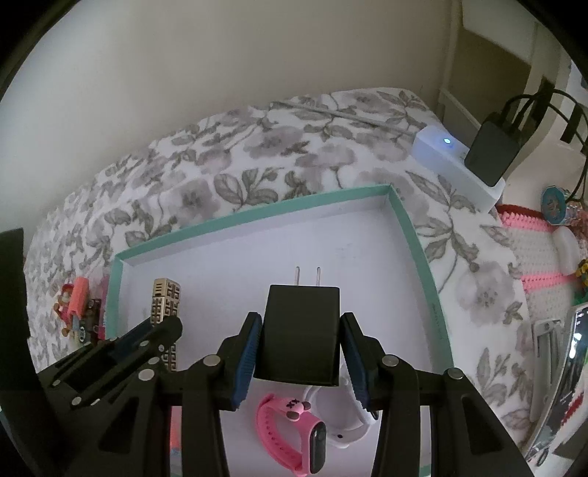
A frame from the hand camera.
Camera distance of the spot at pixel (372, 263)?
1: 7.0 in
2: 1.8 in
3: 0.9 in
4: 3.6 in
1
The spot at pixel (335, 450) nearer to the lens than the spot at pixel (405, 197)?
1: Yes
2: No
1
Which one is farther, camera-wise: the spot at pixel (274, 422) or the spot at pixel (227, 201)?
1: the spot at pixel (274, 422)
2: the spot at pixel (227, 201)
2
Which has more distance from the camera: the spot at pixel (386, 382) or the spot at pixel (174, 237)?
1: the spot at pixel (174, 237)
2: the spot at pixel (386, 382)
1
What is the direct line distance between the spot at pixel (227, 201) and the spot at pixel (174, 237)?
1: 1.7 in
2: 1.0 in
3: 4.5 in
4: 2.7 in
4
How far apart, point to point, are the spot at pixel (386, 382) and the spot at pixel (405, 197)?
1: 12.8 in
2: 4.1 in
3: 7.3 in
3
Determine the distance from the spot at pixel (372, 263) to the spot at pixel (274, 422).
1: 5.8 in
2: 11.2 in
1
